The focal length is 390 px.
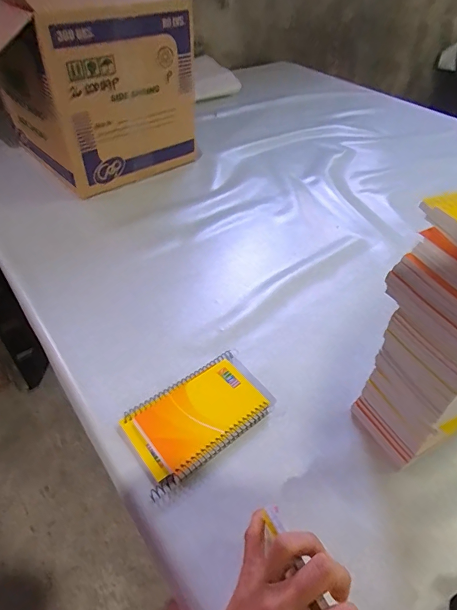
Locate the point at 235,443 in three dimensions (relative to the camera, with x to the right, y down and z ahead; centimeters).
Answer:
(0.8, 14.8, 41.5)

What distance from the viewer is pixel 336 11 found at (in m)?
1.583

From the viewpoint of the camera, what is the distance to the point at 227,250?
650 millimetres

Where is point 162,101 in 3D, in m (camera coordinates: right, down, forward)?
(-0.124, -0.381, 0.724)

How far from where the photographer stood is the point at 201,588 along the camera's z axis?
1.095ft

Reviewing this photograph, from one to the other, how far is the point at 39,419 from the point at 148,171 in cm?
85.5

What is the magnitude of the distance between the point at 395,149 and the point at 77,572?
4.402ft

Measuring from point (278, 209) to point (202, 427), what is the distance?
0.466m

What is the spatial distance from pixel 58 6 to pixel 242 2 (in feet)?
3.406

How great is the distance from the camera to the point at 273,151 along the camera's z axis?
35.94 inches

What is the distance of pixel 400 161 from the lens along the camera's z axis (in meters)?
0.934

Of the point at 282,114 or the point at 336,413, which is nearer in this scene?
the point at 336,413

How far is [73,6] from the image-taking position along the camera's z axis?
0.558 metres

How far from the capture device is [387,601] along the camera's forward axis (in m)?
0.324

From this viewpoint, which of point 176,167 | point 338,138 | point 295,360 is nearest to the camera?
point 295,360

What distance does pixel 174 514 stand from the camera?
36.6 centimetres

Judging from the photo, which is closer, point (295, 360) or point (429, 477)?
point (429, 477)

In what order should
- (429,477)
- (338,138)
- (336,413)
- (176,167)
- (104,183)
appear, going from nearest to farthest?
(429,477), (336,413), (104,183), (176,167), (338,138)

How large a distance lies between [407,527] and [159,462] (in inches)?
9.70

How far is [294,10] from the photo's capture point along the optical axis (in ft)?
4.824

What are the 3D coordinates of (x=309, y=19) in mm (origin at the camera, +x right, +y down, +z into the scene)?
(322, -1136, 1540)

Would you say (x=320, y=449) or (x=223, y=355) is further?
(x=223, y=355)

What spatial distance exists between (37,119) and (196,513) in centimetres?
69.2
